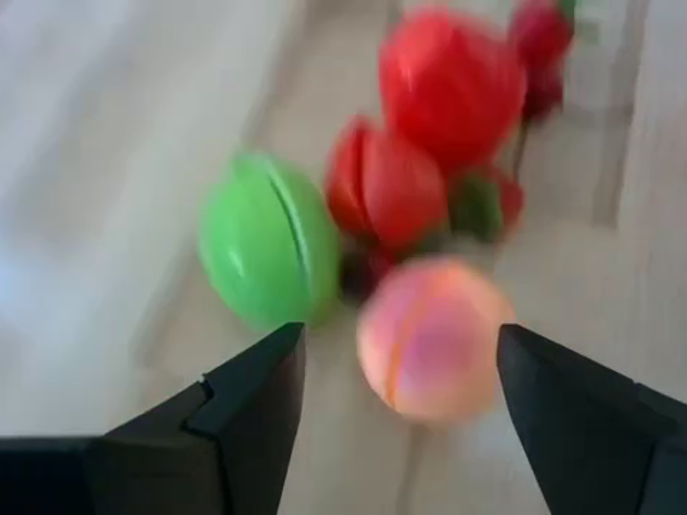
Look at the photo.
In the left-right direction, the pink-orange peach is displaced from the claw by 13 mm to the right.
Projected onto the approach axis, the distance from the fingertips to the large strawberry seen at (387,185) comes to 72 mm.
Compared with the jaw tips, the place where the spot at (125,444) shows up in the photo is lower.
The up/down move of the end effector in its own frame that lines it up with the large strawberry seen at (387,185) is 24 mm up.
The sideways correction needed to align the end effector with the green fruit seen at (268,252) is 41 mm to the left.
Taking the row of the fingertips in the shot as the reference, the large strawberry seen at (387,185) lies above it.
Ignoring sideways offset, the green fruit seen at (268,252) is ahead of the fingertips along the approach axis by 52 mm.
